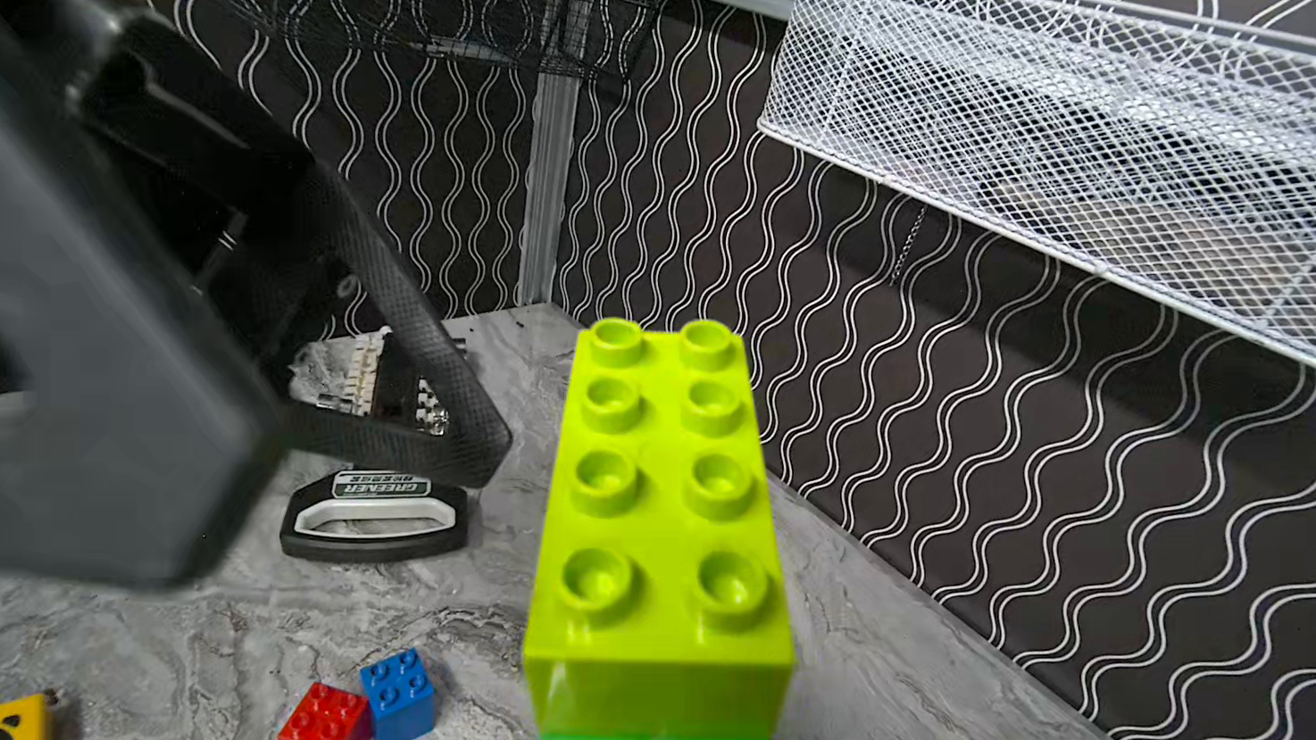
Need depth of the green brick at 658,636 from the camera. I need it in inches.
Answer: 2.8 inches
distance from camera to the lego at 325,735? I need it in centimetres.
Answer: 30.9 centimetres
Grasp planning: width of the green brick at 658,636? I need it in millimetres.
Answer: 31 millimetres
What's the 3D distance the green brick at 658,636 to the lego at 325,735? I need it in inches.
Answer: 12.4 inches
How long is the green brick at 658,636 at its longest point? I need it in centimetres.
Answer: 6.6 centimetres
